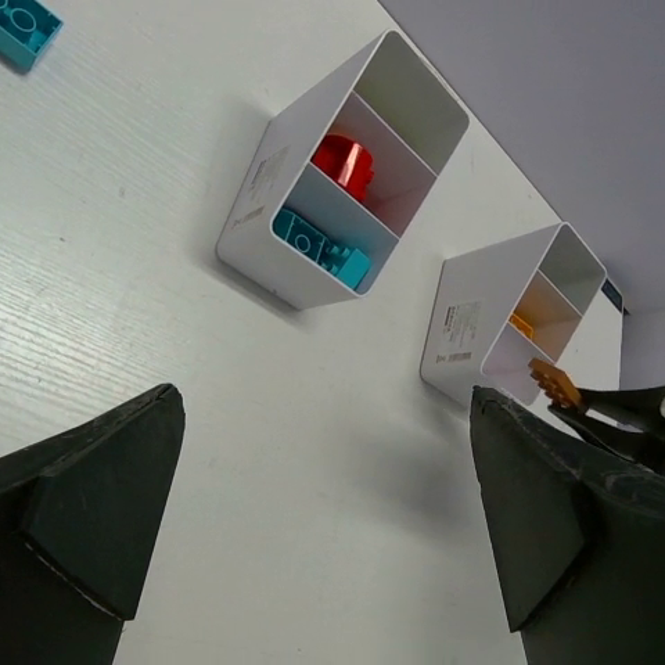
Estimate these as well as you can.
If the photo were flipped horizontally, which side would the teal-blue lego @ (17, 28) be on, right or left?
Right
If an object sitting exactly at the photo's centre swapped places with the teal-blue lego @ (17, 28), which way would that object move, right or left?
Left
